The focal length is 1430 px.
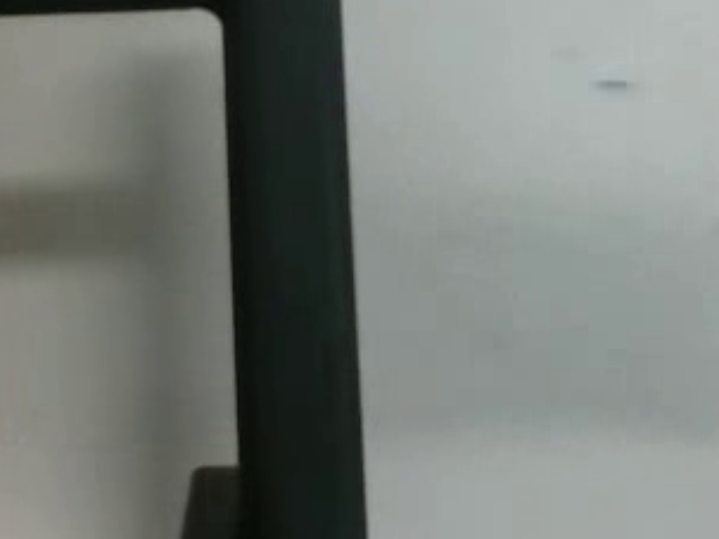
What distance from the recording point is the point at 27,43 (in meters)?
0.255

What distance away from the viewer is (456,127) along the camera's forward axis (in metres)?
0.253

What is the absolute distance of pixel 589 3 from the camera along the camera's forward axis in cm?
25.5

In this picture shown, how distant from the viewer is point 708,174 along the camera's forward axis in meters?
0.253

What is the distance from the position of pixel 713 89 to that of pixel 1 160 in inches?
4.97

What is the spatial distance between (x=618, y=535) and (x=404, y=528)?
3.6cm

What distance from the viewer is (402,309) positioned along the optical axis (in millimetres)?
250

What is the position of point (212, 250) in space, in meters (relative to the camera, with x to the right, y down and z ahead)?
(-0.026, -0.003, 0.253)

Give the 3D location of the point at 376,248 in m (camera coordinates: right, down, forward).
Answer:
(0.003, -0.004, 0.251)

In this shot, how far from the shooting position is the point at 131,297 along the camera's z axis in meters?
0.251

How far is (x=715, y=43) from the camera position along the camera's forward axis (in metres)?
0.255

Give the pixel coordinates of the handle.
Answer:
(285, 207)

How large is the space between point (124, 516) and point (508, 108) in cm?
9.8

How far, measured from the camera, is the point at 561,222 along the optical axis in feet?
0.826
